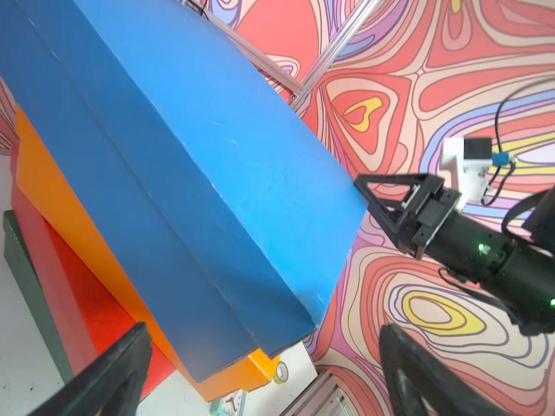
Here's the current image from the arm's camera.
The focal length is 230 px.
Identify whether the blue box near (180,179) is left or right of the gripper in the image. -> Left.
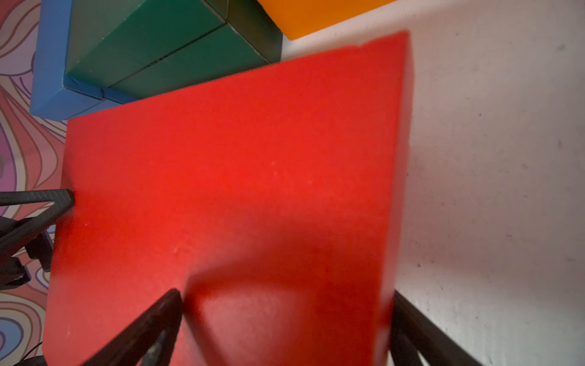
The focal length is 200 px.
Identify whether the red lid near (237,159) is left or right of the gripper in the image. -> Left.
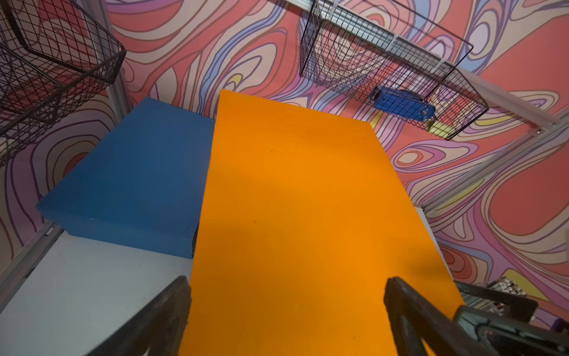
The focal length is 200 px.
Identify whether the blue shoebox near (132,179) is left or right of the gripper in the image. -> Left.
